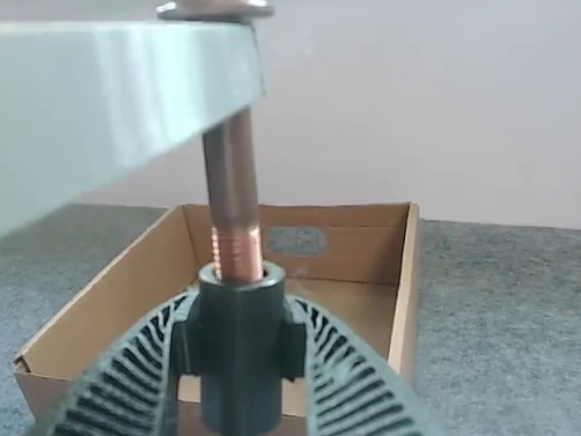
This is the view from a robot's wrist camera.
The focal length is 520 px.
Please determine how far apart the spot at pixel (411, 318) and the spot at pixel (507, 64) are.
a: 129mm
b: 375mm
c: 220mm
Answer: c
Does the spot at pixel (372, 169) or the spot at pixel (507, 64) sit farther from the camera?
a: the spot at pixel (372, 169)
b: the spot at pixel (507, 64)
Answer: a
is the camera less than 100mm away from the spot at pixel (411, 318)
a: No
b: Yes
Answer: a
How big is the depth gap between the spot at pixel (333, 283) and the spot at pixel (260, 389)?
a: 430mm
b: 283mm
c: 653mm
d: 991mm
Answer: b
Give me the depth of the spot at pixel (307, 34).
a: 739mm
b: 430mm
Answer: b
At what distance from the camera does the spot at pixel (532, 105) appear?
a: 205mm
b: 395mm
Answer: b
